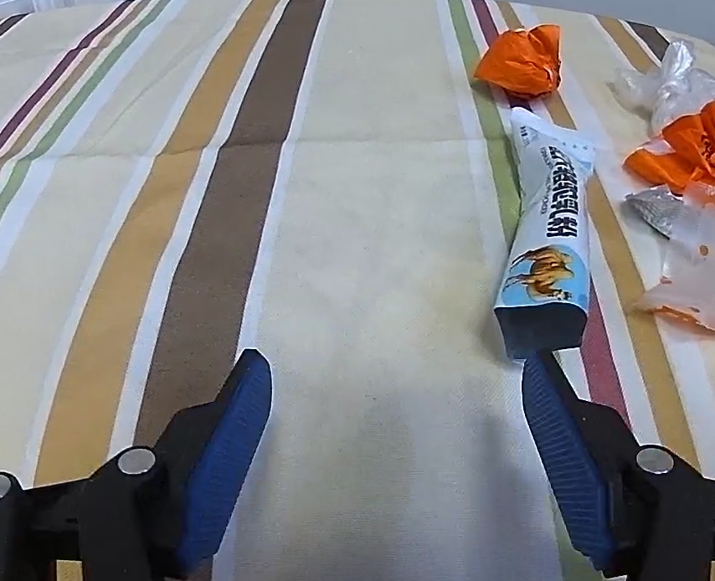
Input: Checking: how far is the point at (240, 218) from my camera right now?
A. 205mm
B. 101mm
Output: A. 205mm
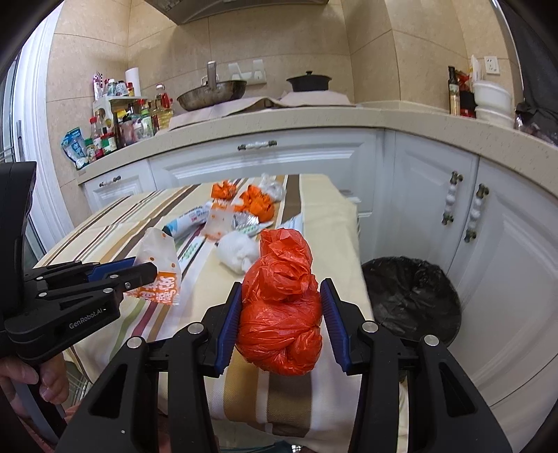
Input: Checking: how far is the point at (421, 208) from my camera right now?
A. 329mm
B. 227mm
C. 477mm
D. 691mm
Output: C. 477mm
